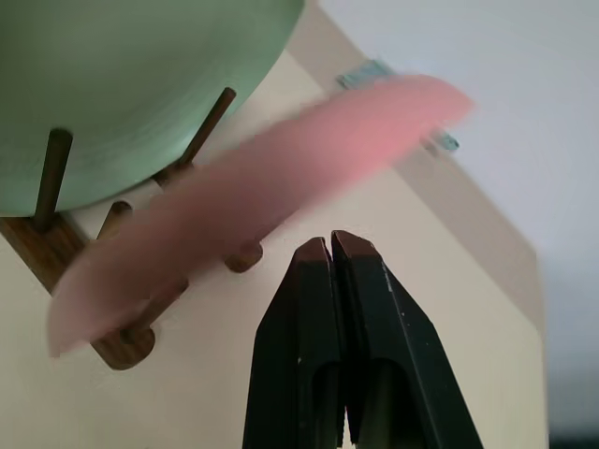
**Question:** The spot at [436, 158] from the spot at [198, 283], distance? Use centimeters. Just the number.
**Answer:** 44.5

**Question:** Depth of the spot at [105, 169] from the viewer? Use centimeters. Just the number.
**Answer:** 20.6

**Question:** Please compute the straight-line distance between the spot at [154, 44] and the spot at [131, 370]. Use centimeters. Just the number.
**Answer:** 16.9

